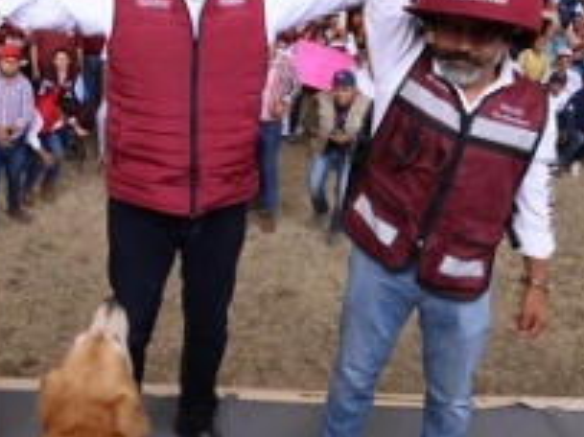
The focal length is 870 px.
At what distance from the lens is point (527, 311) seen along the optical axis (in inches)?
122

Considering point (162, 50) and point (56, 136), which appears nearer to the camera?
point (162, 50)

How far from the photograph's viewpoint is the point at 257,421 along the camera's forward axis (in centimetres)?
383

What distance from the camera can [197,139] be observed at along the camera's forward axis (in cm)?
299

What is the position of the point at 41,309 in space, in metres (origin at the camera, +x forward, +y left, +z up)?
(6.04, 1.80, -0.65)

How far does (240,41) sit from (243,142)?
35 cm

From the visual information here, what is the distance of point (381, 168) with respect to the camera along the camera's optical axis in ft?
9.75

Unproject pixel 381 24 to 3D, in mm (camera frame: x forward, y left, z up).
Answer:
(2925, -272, 628)

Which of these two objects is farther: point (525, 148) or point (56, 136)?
point (56, 136)

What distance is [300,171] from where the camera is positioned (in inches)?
384

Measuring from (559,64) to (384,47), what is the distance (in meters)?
8.18

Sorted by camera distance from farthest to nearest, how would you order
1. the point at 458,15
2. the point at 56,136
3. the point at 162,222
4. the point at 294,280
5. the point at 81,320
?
the point at 56,136, the point at 294,280, the point at 81,320, the point at 162,222, the point at 458,15

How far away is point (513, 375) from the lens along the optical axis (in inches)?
229

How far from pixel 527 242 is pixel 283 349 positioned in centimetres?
306

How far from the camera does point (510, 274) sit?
24.9 feet

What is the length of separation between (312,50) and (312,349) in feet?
14.1

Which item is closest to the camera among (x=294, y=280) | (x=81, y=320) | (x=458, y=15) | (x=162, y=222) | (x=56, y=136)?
(x=458, y=15)

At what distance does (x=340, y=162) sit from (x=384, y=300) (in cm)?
522

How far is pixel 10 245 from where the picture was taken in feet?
23.3

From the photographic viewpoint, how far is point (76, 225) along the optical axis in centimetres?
765

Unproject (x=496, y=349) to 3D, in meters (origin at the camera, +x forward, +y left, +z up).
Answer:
(6.13, -1.31, -0.87)

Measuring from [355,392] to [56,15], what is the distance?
171 cm

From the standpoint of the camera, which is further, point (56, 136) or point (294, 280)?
point (56, 136)
